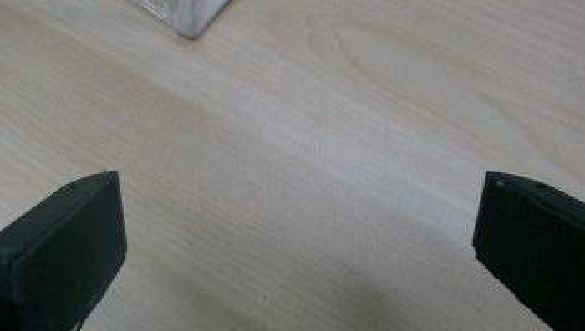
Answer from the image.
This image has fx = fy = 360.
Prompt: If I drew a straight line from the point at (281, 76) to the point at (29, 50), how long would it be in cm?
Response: Approximately 10.8 centimetres

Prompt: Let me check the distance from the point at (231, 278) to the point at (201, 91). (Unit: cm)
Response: Approximately 7.6 centimetres

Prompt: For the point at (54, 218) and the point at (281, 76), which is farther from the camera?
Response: The point at (281, 76)

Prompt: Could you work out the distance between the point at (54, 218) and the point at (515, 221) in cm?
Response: Approximately 9.0 centimetres

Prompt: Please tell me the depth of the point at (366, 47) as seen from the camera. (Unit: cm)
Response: Approximately 16.9 centimetres

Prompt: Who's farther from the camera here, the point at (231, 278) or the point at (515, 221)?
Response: The point at (231, 278)

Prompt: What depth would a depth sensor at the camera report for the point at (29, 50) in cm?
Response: Approximately 14.5 centimetres

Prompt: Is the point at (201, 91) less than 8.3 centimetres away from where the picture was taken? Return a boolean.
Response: False

